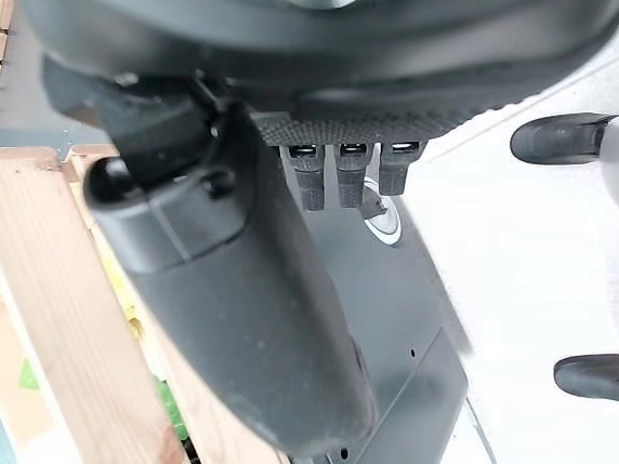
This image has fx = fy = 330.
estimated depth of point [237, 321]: 61 millimeters
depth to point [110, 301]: 251 millimeters
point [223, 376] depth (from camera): 66 millimeters
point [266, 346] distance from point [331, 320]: 16 millimeters
